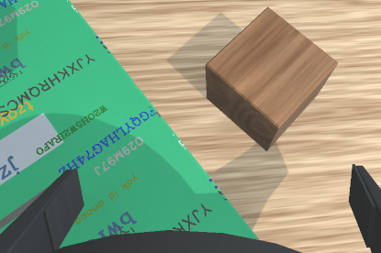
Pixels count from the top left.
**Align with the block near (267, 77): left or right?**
Right

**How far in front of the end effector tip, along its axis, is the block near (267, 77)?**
2.6 cm

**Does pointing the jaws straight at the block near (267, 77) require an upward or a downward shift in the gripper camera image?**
Up

